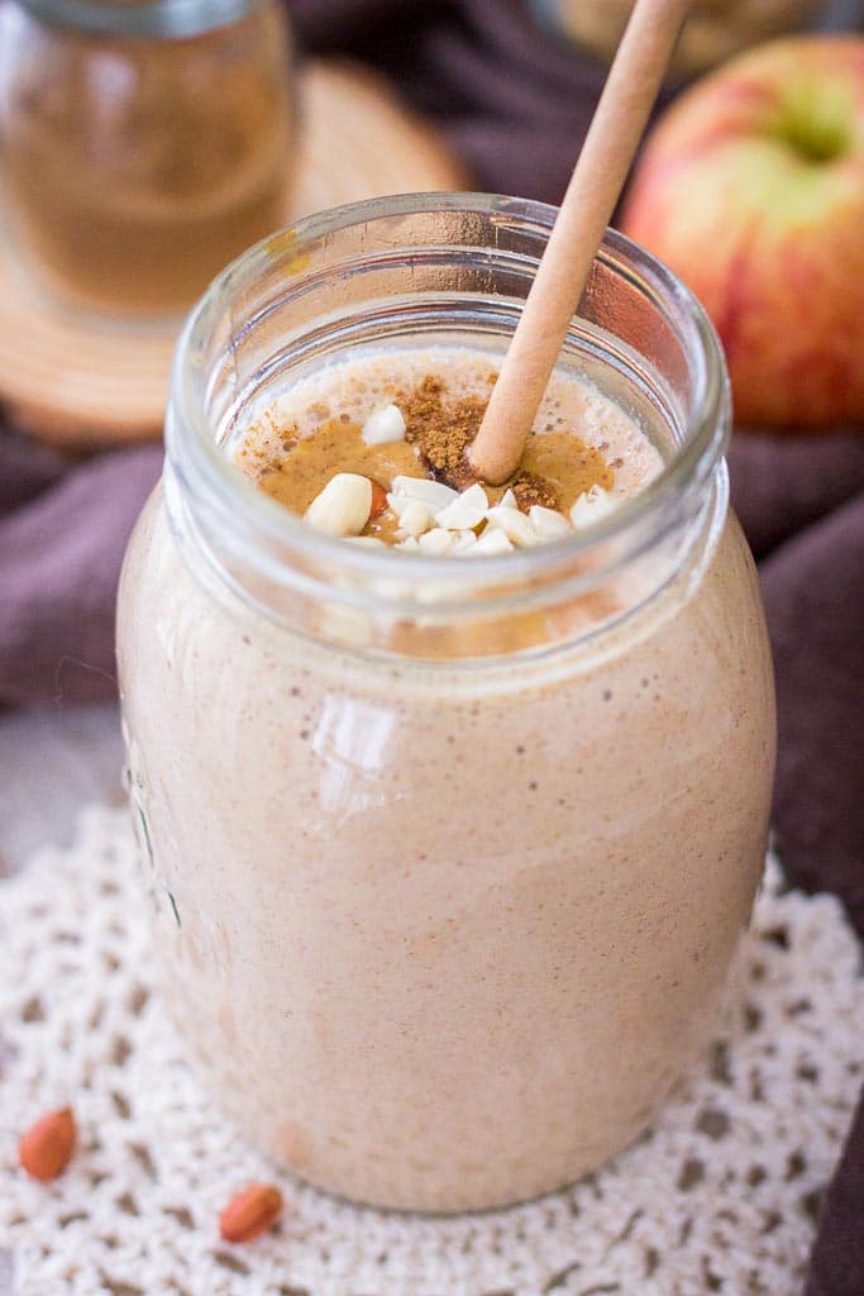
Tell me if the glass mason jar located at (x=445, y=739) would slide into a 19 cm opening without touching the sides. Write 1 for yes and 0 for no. 1
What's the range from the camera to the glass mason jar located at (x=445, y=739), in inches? Approx. 12 in.
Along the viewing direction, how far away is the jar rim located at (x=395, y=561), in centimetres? Approx. 29 cm.
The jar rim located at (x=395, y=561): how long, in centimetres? Approx. 7 cm.
